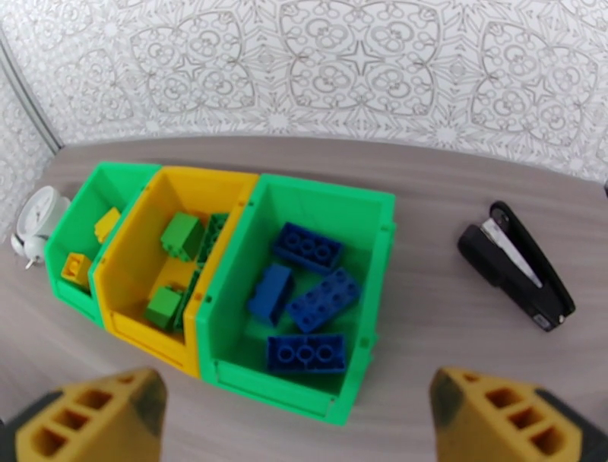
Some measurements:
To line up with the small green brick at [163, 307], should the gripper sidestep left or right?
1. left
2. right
1
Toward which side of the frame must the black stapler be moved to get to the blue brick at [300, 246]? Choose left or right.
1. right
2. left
2
